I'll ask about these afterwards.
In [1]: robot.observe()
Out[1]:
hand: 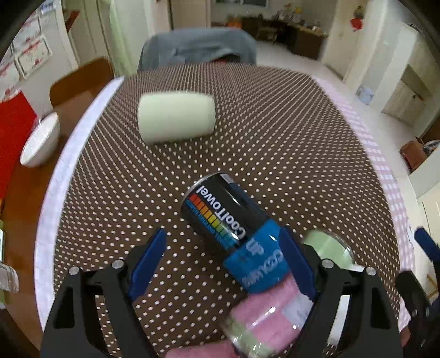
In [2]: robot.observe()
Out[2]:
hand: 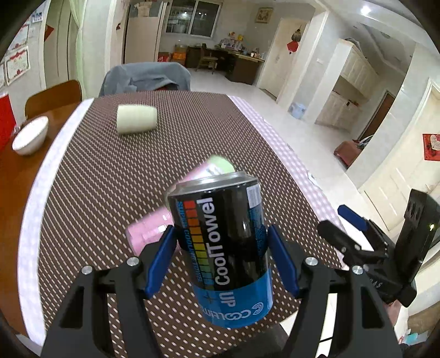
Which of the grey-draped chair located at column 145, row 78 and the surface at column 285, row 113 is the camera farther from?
The surface at column 285, row 113
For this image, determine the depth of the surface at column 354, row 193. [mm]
About 1799 mm
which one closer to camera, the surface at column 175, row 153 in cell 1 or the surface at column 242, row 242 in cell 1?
The surface at column 242, row 242 in cell 1
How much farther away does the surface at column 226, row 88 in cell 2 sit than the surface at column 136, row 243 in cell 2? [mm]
About 2748 mm
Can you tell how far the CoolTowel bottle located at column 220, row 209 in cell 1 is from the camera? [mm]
About 143 mm
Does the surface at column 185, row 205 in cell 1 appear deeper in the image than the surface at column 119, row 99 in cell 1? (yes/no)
No
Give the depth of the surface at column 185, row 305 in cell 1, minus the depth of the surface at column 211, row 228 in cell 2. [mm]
63 mm
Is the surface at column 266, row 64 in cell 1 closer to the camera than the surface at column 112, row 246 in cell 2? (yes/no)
No
